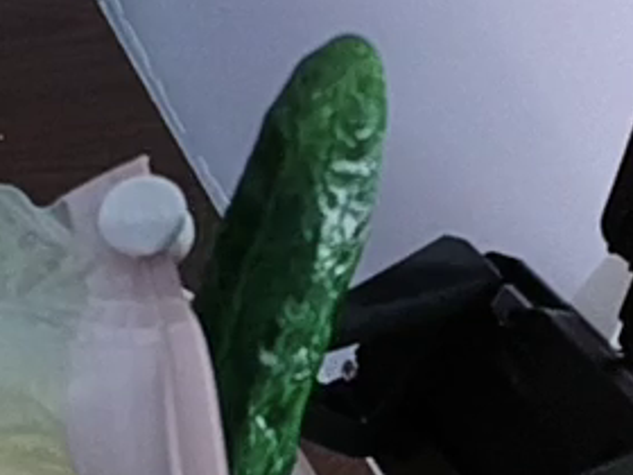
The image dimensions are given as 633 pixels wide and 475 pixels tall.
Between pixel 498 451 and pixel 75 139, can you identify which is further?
pixel 75 139

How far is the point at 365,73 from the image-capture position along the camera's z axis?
10.7 cm

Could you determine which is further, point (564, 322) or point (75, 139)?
point (75, 139)

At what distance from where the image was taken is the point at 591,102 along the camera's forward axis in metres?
0.641

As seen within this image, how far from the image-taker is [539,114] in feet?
2.171

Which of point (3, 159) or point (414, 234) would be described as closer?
point (3, 159)

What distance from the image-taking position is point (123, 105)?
2.321 feet

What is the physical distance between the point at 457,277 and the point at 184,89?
65.6cm

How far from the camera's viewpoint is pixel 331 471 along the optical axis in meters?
0.686

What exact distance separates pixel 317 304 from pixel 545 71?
0.598 m

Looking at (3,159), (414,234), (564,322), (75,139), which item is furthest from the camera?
(414,234)

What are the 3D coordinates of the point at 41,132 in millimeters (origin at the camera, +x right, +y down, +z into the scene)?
(-227, -86, 597)

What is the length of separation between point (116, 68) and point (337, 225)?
0.668 metres

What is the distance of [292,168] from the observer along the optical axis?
10.7 centimetres

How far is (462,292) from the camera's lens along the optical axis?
0.185 metres

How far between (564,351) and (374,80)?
9.8cm

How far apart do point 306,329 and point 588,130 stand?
0.598 meters

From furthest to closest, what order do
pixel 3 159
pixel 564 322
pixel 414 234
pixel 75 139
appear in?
pixel 414 234
pixel 75 139
pixel 3 159
pixel 564 322

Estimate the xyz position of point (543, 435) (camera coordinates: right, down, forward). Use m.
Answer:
(0.055, 0.048, 0.176)

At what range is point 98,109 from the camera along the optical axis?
0.674 metres

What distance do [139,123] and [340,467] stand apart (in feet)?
1.253

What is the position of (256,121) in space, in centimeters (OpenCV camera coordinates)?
(-6.1, -11.9, 77.2)

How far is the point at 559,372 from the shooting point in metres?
0.175
